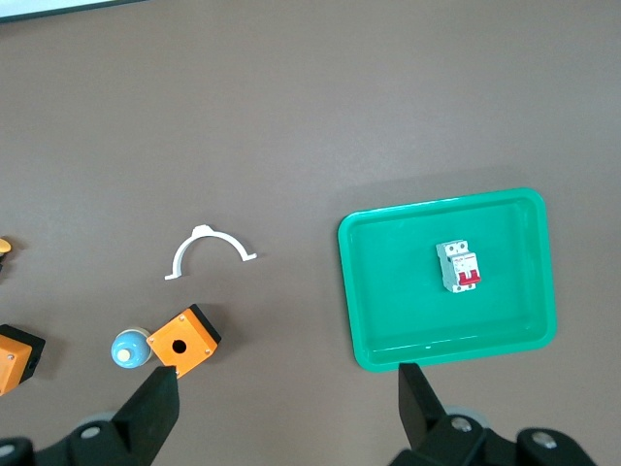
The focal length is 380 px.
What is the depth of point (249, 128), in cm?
60.6
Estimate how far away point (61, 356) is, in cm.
63.1
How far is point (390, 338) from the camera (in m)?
0.632
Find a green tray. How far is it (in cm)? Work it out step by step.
Position in the image: (406, 319)
Opposite edges: (347, 294), (550, 265)
Size in the image = √((550 − 347)² + (294 − 265)²) = 205 px
Physical size ≈ 33.2 cm
Depth = focal length × physical size / size in the image = 380 × 33.2 / 205 = 61.5 cm
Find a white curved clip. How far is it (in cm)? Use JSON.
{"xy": [204, 230], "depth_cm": 60.2}
